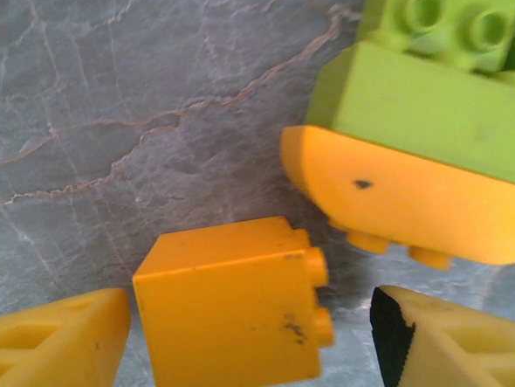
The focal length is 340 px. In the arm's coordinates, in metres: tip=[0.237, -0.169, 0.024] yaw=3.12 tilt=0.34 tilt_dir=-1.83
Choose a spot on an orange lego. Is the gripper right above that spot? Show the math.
Orange lego: at (225, 294)
Spot straight below the gripper: (244, 305)
Error right in the picture: about -0.005 m
Error up in the picture: about 0.012 m
Picture right, in the arm's axes = (cos(yaw), sin(yaw)) = (cos(3.12), sin(3.12)) = (-1.000, 0.022)
Picture up, in the arm's axes = (-sin(yaw), cos(yaw)) = (-0.022, -1.000)
Move = error right * picture right + error up * picture up = -0.005 * (-1.000, 0.022) + 0.012 * (-0.022, -1.000) = (0.005, -0.012) m
Target = tip + move = (0.237, -0.169) + (0.005, -0.012) = (0.242, -0.181) m
Length of the move = sqrt(0.005^2 + (-0.012)^2) = 0.013 m
Lined up (within 0.02 m)? 0.013 < 0.02, so yes
